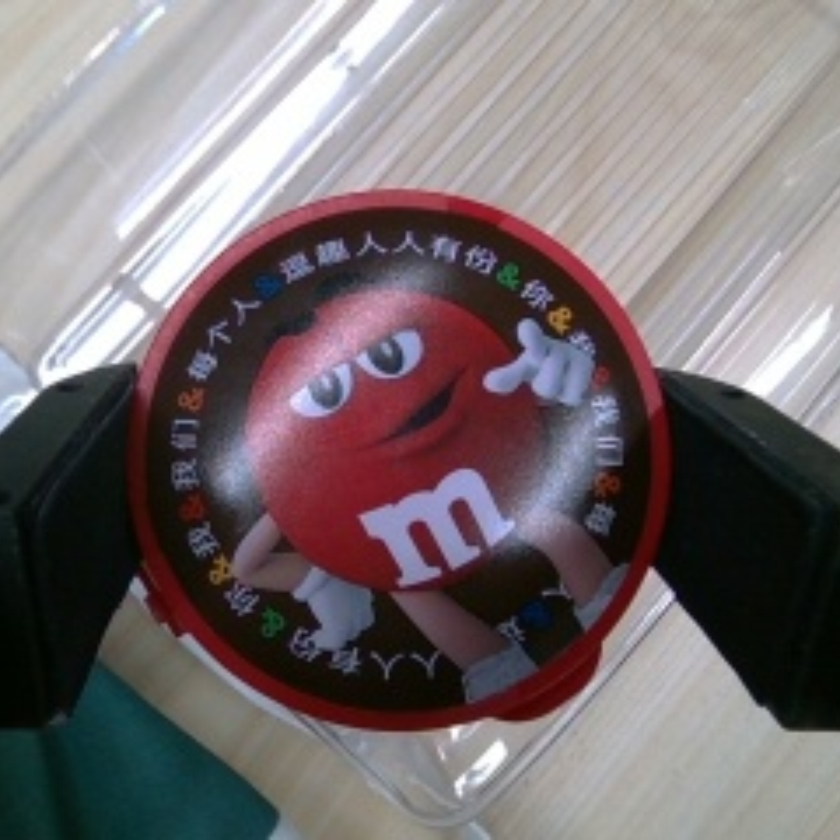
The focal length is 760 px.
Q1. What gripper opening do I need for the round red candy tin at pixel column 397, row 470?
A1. 6.4 centimetres.

